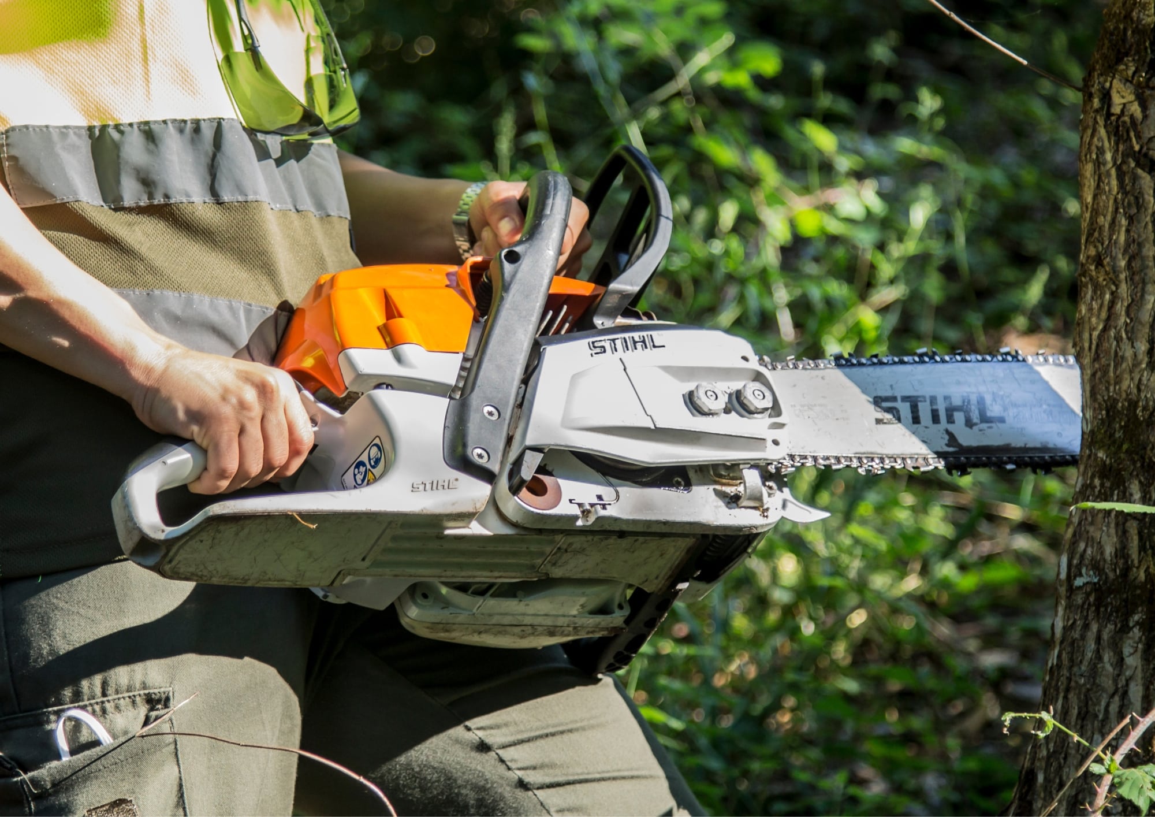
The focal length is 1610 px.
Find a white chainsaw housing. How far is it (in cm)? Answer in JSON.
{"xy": [484, 527], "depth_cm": 96.2}
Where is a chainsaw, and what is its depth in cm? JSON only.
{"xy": [563, 438], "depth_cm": 97.0}
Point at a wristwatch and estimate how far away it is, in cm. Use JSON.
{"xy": [463, 221], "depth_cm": 119.2}
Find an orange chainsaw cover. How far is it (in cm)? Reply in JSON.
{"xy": [396, 313], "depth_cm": 101.2}
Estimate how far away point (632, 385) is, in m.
0.997
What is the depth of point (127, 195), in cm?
100.9
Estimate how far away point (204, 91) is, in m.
1.049
